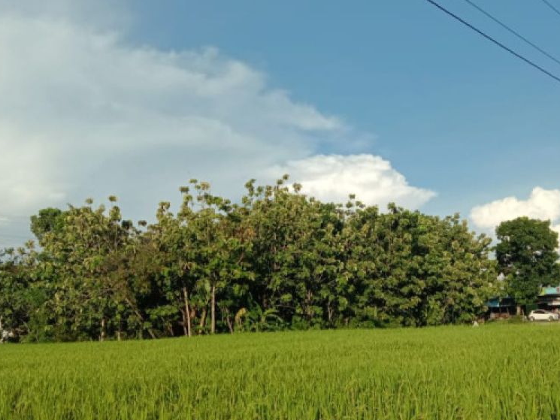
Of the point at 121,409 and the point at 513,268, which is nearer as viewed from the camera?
the point at 121,409

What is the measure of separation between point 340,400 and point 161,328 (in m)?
23.0

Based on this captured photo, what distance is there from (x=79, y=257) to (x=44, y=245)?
2.60m

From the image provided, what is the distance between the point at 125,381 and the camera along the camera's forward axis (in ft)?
22.8

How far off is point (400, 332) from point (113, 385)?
606 inches

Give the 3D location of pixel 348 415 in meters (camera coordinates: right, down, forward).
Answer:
(0.51, 1.54, 3.80)

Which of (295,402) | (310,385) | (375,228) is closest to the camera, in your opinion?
(295,402)

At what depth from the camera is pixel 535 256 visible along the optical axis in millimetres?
45905

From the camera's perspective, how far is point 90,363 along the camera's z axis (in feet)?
35.6

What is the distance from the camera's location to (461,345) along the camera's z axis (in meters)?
11.4

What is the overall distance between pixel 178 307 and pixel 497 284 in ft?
66.1

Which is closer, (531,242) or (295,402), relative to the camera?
(295,402)

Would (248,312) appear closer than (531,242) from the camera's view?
Yes

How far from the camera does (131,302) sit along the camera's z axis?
2456 cm

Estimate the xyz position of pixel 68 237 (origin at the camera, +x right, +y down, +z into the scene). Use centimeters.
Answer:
(-978, 133, 2589)

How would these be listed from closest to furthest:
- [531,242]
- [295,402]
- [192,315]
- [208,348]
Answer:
[295,402] → [208,348] → [192,315] → [531,242]

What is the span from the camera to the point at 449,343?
40.8 feet

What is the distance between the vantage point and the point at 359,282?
2845 cm

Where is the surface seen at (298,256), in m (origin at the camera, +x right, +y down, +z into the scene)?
(0.92, 2.32, 25.66)

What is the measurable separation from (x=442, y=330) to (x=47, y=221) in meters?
27.7

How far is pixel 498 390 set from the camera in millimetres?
4420

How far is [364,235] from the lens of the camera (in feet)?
95.8

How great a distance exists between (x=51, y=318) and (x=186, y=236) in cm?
1006
